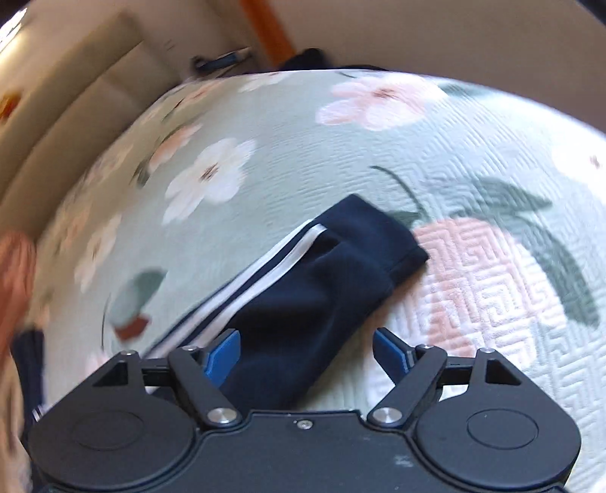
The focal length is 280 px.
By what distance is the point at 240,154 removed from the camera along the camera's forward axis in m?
0.45

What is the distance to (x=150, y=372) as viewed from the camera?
81 millimetres

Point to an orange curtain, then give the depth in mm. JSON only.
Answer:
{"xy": [264, 34], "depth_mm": 1142}

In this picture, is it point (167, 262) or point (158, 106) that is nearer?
point (167, 262)

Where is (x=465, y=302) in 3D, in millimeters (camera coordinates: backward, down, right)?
(-201, 29, 128)

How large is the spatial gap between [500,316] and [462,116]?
282mm

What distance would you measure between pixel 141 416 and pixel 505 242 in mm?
276

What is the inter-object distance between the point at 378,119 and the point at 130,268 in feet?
1.50

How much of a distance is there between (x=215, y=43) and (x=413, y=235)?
6.458 feet

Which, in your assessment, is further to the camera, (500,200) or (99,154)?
(99,154)

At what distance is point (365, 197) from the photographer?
29.5 cm

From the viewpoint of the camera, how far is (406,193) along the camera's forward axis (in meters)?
0.28

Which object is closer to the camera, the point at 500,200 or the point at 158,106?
the point at 500,200

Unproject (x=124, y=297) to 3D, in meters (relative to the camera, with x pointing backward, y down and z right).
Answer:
(-0.375, 0.049, -0.288)

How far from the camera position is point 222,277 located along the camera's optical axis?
31.3 centimetres

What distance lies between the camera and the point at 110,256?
0.46 meters

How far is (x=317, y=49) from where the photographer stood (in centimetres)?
116.0

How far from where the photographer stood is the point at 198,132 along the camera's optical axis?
59.4cm
